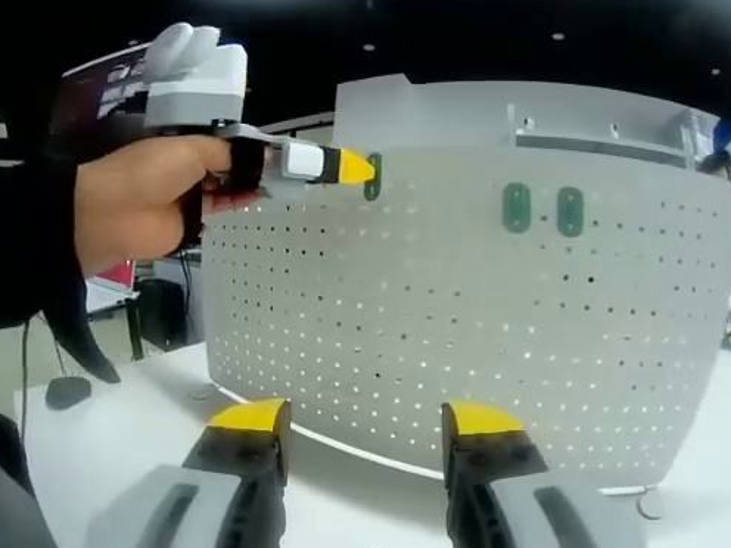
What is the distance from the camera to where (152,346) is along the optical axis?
86.59 inches

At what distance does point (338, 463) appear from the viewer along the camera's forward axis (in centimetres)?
33.9

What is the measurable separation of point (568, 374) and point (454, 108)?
2870mm

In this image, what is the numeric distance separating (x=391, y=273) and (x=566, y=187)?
192 millimetres

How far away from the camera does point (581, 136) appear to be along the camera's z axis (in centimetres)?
165.7

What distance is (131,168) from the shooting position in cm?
12.5

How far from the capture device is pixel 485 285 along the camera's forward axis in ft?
0.900

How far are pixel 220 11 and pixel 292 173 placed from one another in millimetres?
2989

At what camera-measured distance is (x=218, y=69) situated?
0.142 meters

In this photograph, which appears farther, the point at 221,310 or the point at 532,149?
the point at 221,310

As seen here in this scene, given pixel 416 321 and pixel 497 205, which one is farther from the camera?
pixel 416 321

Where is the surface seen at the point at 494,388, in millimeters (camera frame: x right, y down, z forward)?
(128, 115, 278)

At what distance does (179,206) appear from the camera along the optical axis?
0.161 metres

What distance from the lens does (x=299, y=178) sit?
0.203 m

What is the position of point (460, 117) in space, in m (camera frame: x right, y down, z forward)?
(0.882, -1.431, 2.507)

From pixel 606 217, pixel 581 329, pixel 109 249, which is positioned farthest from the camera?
pixel 581 329

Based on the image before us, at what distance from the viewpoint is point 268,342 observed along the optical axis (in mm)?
403

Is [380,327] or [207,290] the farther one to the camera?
[207,290]

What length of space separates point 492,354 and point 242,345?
13.51 inches

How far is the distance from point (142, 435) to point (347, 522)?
29.7 centimetres

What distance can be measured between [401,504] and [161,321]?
263.0 centimetres

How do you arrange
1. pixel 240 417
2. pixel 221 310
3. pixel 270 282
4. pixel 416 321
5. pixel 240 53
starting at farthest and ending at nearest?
1. pixel 221 310
2. pixel 270 282
3. pixel 416 321
4. pixel 240 53
5. pixel 240 417

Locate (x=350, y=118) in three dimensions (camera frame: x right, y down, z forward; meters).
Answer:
(-0.156, -1.603, 2.932)
